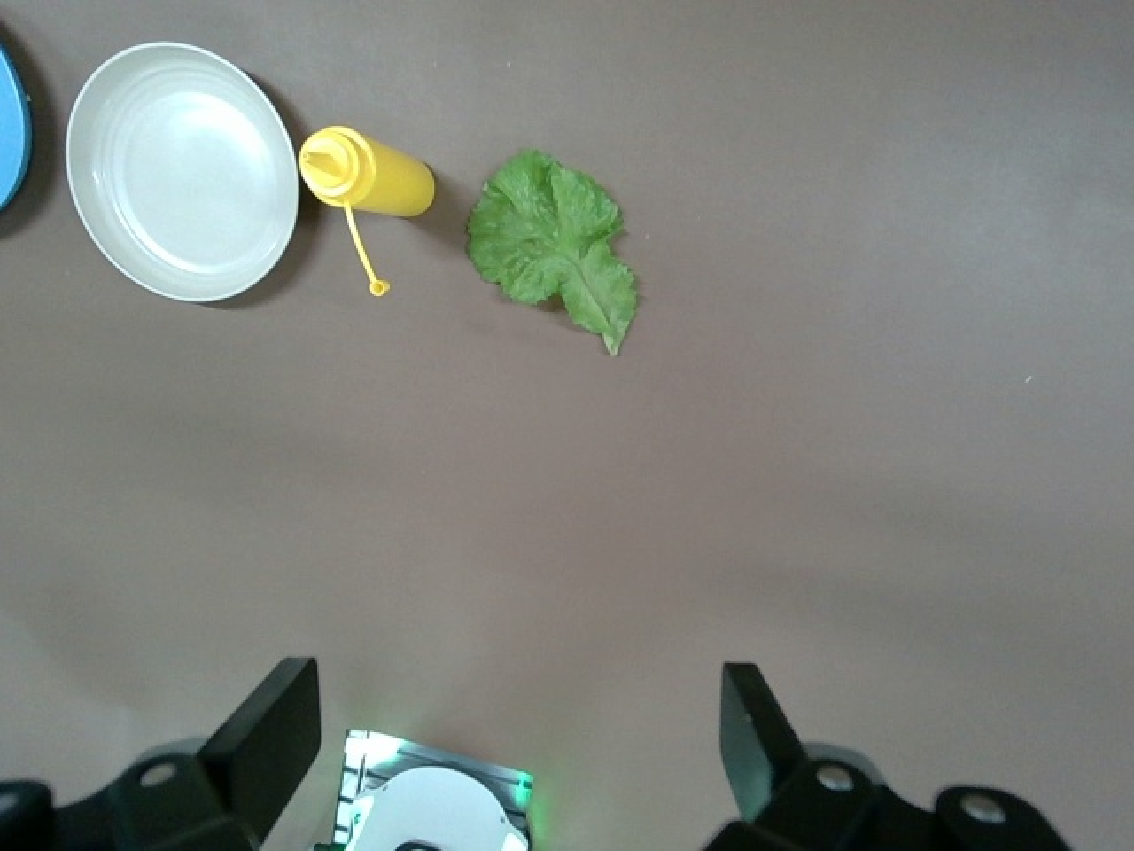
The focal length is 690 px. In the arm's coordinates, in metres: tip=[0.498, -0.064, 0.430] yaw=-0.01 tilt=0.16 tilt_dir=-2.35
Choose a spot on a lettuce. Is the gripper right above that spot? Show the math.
Lettuce: at (544, 222)
Going straight down, the gripper lands at: (609, 383)
Offset right in the picture ≈ -0.051 m
Offset up in the picture ≈ 0.131 m
Picture right, in the arm's axes = (cos(yaw), sin(yaw)) = (cos(-0.01), sin(-0.01)) = (1.000, -0.010)
Picture up, in the arm's axes = (-sin(yaw), cos(yaw)) = (0.010, 1.000)
Move = offset right × picture right + offset up × picture up = -0.051 × (1.000, -0.010) + 0.131 × (0.010, 1.000) = (-0.050, 0.132) m
Goal = tip + move = (0.498, -0.064) + (-0.050, 0.132) = (0.448, 0.068) m
Length of the move = √((-0.050)² + 0.132²) = 0.141 m
Lined up (within 0.02 m)? 0.141 ≥ 0.02, so no
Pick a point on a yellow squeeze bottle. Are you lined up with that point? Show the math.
Yellow squeeze bottle: at (351, 172)
Going straight down, the gripper lands at: (609, 383)
Offset right in the picture ≈ -0.151 m
Offset up in the picture ≈ 0.155 m
Picture right, in the arm's axes = (cos(yaw), sin(yaw)) = (cos(-0.01), sin(-0.01)) = (1.000, -0.010)
Picture up, in the arm's axes = (-sin(yaw), cos(yaw)) = (0.010, 1.000)
Move = offset right × picture right + offset up × picture up = -0.151 × (1.000, -0.010) + 0.155 × (0.010, 1.000) = (-0.149, 0.157) m
Goal = tip + move = (0.498, -0.064) + (-0.149, 0.157) = (0.349, 0.093) m
Length of the move = √((-0.149)² + 0.157²) = 0.216 m
Lined up (within 0.02 m)? 0.216 ≥ 0.02, so no
